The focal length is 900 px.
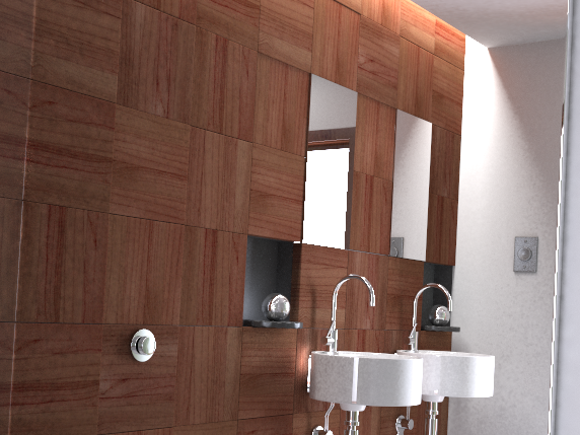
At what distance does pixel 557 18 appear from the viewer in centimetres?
153

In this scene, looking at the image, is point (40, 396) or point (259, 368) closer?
point (259, 368)

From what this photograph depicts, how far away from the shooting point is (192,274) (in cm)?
197

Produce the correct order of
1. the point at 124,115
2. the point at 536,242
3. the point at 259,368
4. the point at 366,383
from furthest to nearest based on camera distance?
the point at 124,115 > the point at 259,368 > the point at 366,383 > the point at 536,242

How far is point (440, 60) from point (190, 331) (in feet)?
2.58

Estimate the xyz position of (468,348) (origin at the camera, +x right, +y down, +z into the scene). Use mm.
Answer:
(313, 229, 1556)

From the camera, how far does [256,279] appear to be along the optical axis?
1.86 m

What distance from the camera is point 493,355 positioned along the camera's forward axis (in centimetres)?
153

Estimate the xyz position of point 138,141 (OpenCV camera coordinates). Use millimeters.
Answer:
(-353, -176, 2120)

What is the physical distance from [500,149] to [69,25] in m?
1.24

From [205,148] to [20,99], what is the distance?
2.13ft

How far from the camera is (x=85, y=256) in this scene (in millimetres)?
2190

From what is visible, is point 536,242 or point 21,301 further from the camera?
point 21,301

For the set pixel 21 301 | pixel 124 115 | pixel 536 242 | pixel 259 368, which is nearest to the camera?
pixel 536 242

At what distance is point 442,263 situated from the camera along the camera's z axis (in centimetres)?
161

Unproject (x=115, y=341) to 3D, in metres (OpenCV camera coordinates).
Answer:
(-0.41, 0.29, 2.10)

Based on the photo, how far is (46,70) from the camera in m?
2.36

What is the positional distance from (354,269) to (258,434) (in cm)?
40

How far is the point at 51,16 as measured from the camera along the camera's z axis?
236 cm

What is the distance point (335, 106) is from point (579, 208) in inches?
20.9

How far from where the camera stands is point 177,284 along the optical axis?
78.5 inches

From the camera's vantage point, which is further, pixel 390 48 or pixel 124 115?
pixel 124 115

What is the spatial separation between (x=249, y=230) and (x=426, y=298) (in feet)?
1.45
